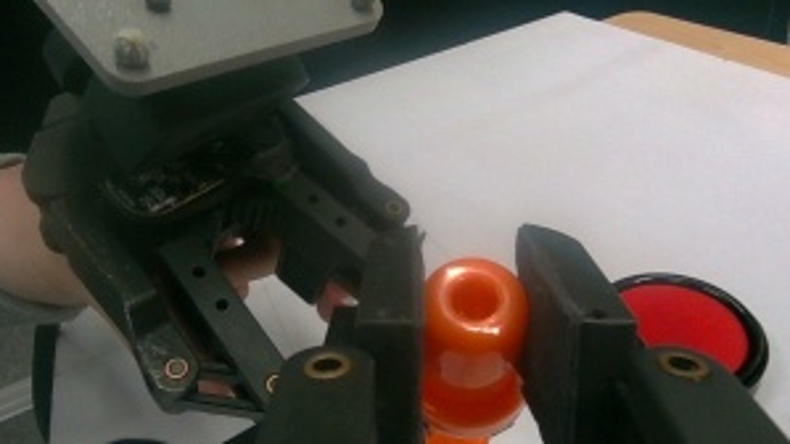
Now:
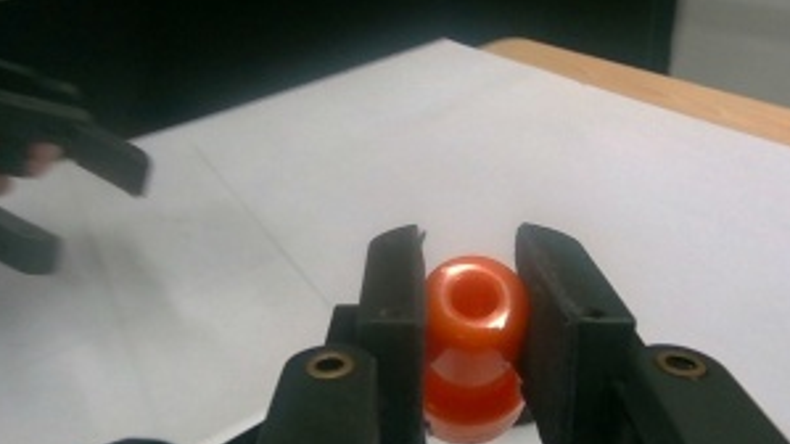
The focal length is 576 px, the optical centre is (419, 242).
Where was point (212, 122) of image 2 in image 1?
[334, 95]
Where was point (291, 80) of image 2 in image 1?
[404, 54]
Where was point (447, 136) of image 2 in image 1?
[578, 112]
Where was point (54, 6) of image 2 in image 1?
out of view
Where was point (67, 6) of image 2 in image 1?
out of view
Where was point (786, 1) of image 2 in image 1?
out of view
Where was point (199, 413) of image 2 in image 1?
hidden
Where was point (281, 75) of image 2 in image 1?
[394, 48]
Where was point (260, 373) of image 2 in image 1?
hidden
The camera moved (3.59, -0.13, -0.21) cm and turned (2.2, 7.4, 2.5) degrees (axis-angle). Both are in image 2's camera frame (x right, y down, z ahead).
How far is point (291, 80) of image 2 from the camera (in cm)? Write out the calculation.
Match in image 1: (404, 54)
Lens distortion: small
With the camera's turn undone = (404, 54) rotated by (-2.2, -7.4, -2.5) degrees = (322, 78)
Disparity in x = 322 - 291 = 31 px
Pixels from centre = 322 - 419 = -97 px
Depth = (focal length * move right - pixels from centre * move ahead) / disparity = (576 * 3.59 - (-97) * (-0.21)) / 31 = (2067.84 - 20.37) / 31 = 2047.47 / 31 = 66.0 cm
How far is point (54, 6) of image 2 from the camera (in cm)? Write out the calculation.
Match in image 1: out of view, so can't triangulate
Depth ≈ 47.1 cm
